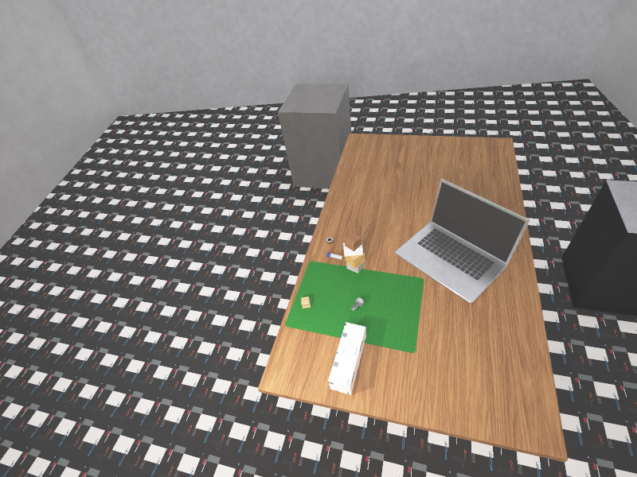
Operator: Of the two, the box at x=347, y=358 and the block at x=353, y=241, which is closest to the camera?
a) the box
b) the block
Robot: a)
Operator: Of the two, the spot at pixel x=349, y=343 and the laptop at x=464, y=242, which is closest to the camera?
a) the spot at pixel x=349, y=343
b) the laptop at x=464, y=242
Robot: a)
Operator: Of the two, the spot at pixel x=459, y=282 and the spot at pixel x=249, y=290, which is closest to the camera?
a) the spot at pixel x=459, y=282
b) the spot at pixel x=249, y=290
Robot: a)
